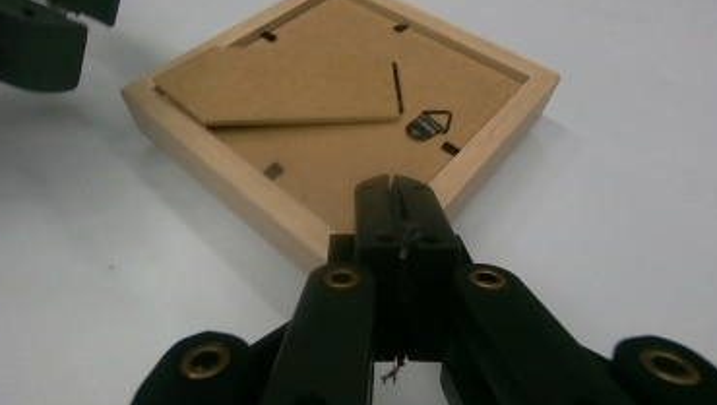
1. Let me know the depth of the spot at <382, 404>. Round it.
It's 12 centimeters away.
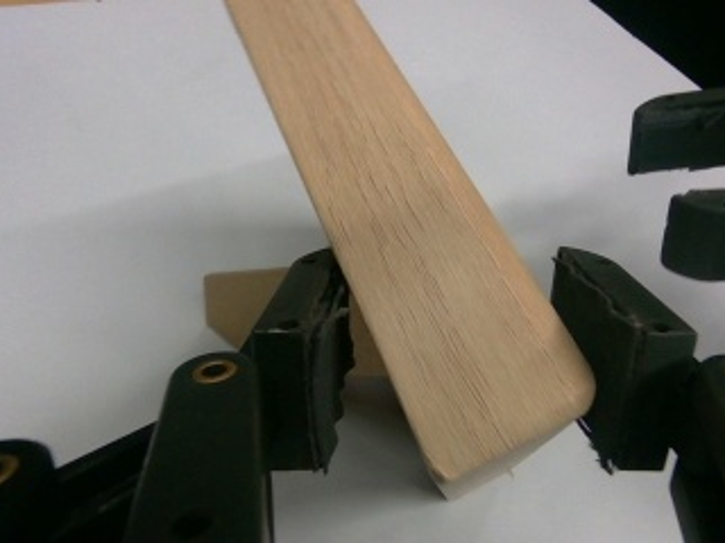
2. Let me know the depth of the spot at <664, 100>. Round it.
It's 15 centimeters away.
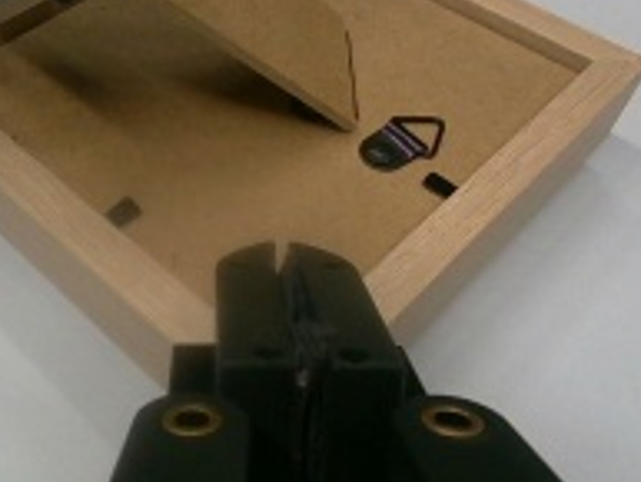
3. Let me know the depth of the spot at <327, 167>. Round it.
It's 14 centimeters away.
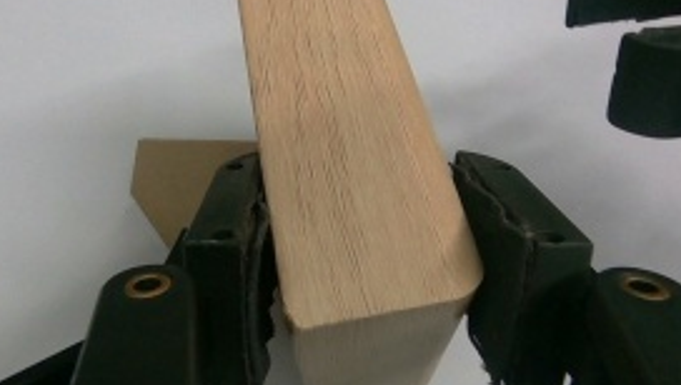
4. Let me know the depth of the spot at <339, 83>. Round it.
It's 8 centimeters away.
